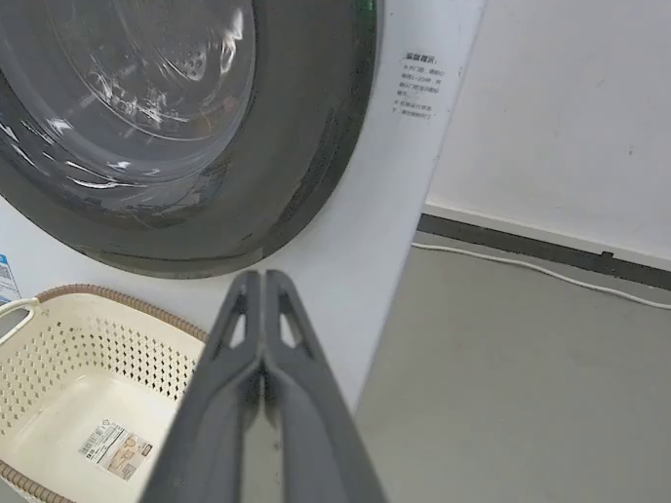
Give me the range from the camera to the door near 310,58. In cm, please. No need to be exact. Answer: Roughly 35 cm.
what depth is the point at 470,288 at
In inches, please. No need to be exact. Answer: Looks like 38 in.
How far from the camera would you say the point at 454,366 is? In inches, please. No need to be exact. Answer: I'd say 32 in.
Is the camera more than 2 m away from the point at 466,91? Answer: no
